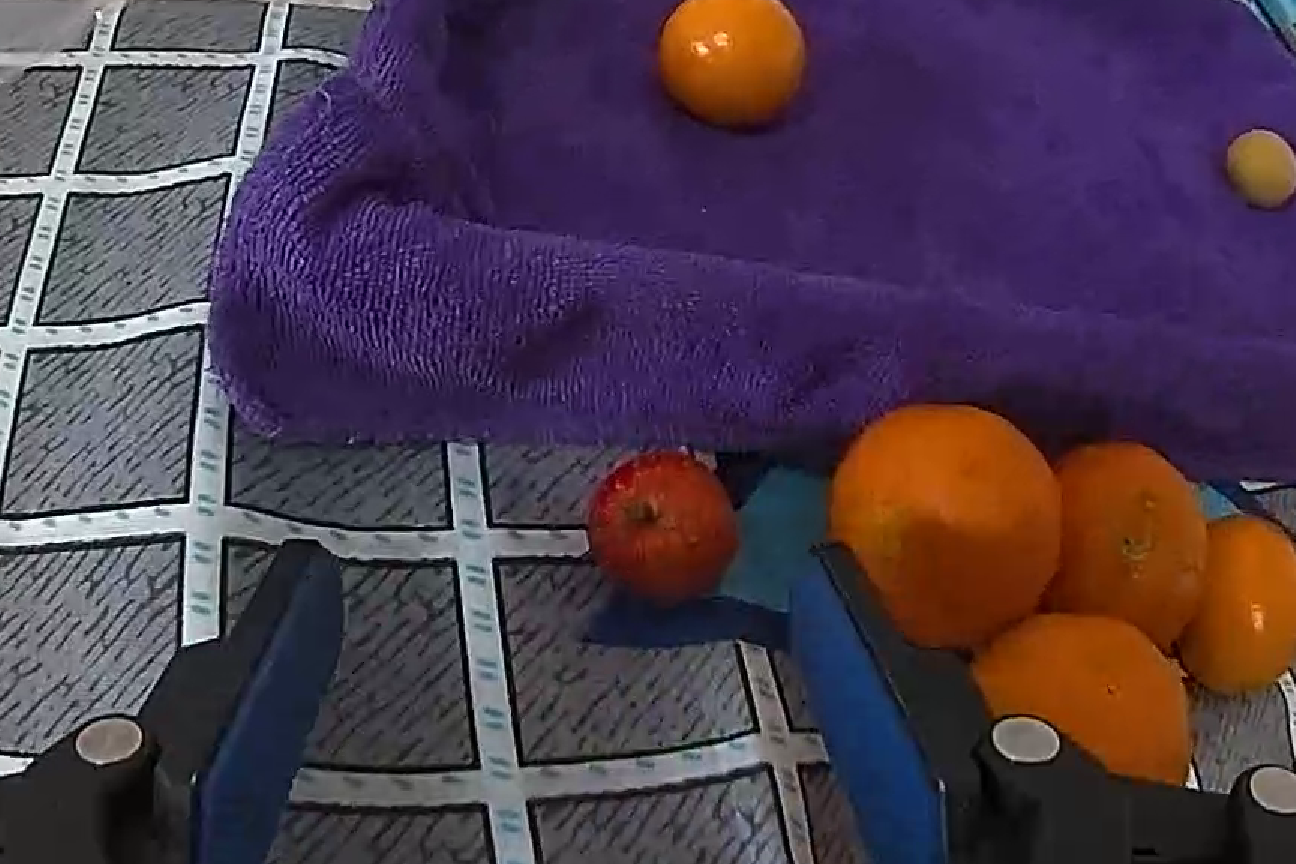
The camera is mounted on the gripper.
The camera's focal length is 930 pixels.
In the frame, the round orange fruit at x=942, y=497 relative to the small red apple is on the right.
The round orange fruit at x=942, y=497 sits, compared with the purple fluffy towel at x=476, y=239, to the right in the photo.
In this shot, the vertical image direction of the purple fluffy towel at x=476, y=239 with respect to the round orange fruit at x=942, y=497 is up.
